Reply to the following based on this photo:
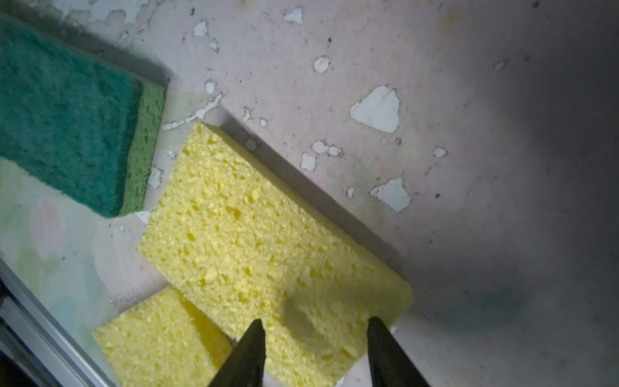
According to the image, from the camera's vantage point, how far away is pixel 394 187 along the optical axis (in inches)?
3.99

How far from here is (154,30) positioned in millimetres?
120

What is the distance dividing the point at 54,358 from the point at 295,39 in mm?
276

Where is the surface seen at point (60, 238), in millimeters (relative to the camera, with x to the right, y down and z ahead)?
(-171, 29, 155)

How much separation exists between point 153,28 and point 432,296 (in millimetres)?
187

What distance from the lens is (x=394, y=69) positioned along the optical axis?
0.096m

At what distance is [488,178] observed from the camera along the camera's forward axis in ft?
0.303

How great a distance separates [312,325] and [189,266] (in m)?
0.066

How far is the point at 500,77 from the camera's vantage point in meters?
0.088

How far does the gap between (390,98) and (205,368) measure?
158 mm

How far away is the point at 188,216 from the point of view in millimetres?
108

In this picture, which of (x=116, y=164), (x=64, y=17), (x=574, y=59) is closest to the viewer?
(x=574, y=59)

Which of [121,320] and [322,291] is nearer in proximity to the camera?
[322,291]

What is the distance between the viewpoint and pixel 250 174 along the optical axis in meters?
0.099

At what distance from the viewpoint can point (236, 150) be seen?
10.2cm

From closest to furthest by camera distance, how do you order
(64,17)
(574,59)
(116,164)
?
(574,59) → (116,164) → (64,17)

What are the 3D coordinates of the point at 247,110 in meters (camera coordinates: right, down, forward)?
(-0.031, -0.038, 0.113)

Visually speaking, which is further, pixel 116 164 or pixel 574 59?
pixel 116 164

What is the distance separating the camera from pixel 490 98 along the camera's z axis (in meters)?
0.089

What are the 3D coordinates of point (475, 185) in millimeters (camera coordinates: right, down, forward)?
(70, -3, 94)

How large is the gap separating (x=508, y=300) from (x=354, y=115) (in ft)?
0.336

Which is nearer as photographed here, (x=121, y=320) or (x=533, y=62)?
(x=533, y=62)

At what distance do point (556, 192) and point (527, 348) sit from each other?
0.066 m
